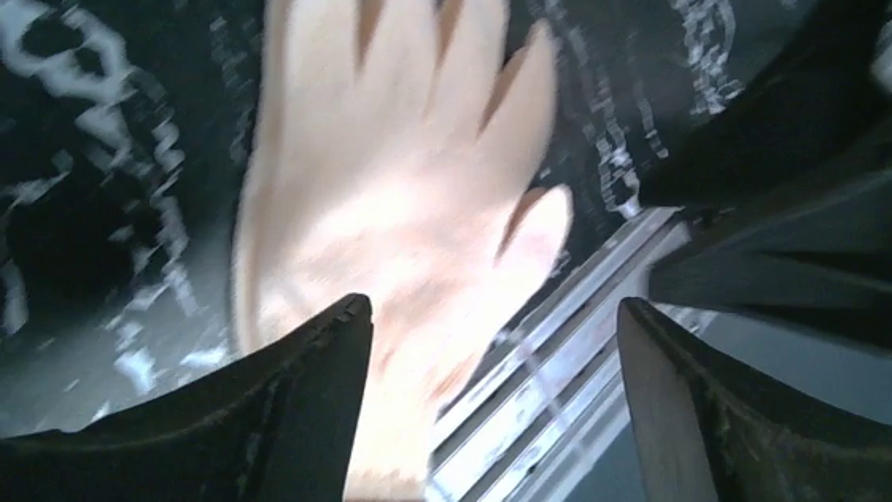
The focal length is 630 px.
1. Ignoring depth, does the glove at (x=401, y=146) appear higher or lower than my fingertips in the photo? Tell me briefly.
The glove at (x=401, y=146) is higher in the photo.
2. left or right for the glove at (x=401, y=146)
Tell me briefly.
Left, as far as I can tell.
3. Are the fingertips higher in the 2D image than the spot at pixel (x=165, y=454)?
Yes.
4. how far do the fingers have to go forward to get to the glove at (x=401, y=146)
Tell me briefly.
3.4 in.
